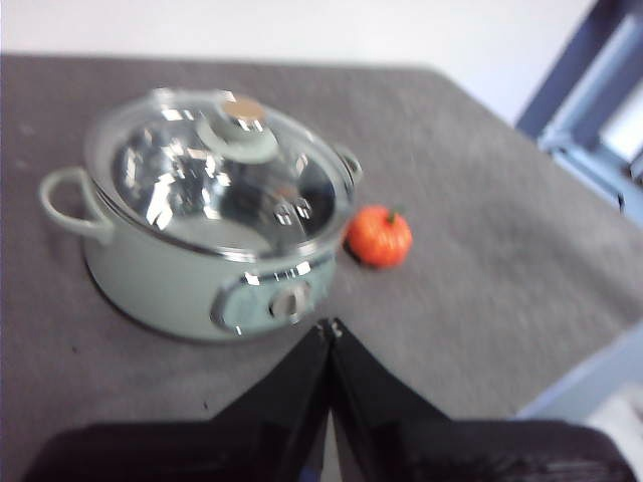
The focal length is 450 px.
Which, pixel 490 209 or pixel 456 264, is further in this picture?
pixel 490 209

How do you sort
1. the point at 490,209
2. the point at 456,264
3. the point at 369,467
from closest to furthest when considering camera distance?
the point at 369,467
the point at 456,264
the point at 490,209

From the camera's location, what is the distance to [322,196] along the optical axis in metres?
0.478

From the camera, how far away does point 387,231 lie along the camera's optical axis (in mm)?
567

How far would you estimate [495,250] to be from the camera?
69.6 centimetres

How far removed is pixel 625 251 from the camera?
815mm

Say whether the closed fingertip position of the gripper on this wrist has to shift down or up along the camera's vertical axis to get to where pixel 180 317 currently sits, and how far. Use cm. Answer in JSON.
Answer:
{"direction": "down", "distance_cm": 3.8}

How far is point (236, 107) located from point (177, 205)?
0.565ft

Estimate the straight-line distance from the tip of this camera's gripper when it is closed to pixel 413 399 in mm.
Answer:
49

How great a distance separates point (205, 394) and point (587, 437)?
0.392m

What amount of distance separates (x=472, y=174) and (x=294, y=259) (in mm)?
577

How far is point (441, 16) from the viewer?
3.647 ft

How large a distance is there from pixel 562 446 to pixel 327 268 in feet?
1.156

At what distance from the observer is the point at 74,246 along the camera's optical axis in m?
0.472

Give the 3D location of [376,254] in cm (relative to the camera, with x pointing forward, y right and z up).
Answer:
(56.5, 5.9, -1.6)

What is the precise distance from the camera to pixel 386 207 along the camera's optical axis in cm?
69.0

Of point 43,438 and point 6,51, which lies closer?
point 43,438

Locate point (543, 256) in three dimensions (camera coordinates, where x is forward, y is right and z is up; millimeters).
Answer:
(724, 338, -24)

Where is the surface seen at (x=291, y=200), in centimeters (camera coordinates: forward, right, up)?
(50.6, -4.1, 4.6)

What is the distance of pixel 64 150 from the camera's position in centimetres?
56.3

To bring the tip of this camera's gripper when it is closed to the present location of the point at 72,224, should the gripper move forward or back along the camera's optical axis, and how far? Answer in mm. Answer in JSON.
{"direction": "forward", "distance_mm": 209}

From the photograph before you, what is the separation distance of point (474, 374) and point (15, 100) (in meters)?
0.670

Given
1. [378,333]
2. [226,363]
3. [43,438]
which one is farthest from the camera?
[378,333]

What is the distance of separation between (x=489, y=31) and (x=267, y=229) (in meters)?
1.044

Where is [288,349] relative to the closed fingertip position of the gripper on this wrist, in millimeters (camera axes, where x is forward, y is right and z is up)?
(329, -40, -83)

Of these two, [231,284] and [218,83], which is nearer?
[231,284]

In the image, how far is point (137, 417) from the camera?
0.374 metres
